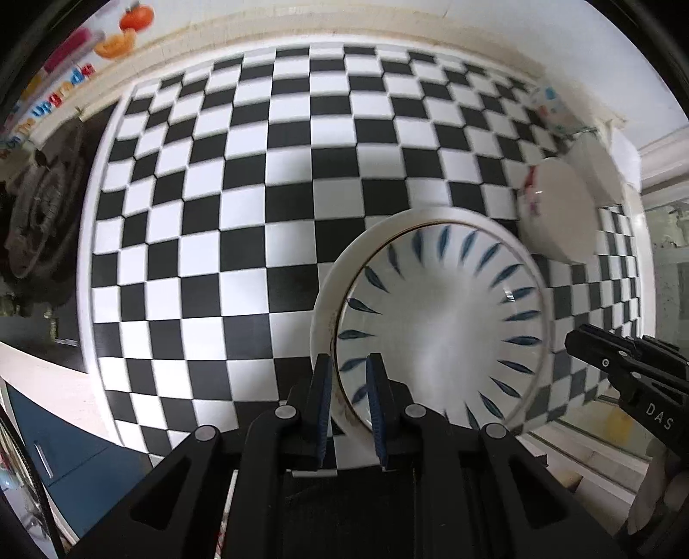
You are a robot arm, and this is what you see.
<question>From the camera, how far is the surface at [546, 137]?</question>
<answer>Looks like 255 mm.</answer>
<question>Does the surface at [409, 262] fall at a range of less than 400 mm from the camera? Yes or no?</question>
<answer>yes</answer>
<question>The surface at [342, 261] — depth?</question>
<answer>That's 181 mm.</answer>
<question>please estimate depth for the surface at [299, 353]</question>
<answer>Its depth is about 213 mm.</answer>
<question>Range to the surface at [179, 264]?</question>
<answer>213 mm.</answer>
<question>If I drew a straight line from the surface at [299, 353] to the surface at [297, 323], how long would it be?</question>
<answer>Estimated: 25 mm.</answer>
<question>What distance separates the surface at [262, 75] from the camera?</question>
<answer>237 mm.</answer>
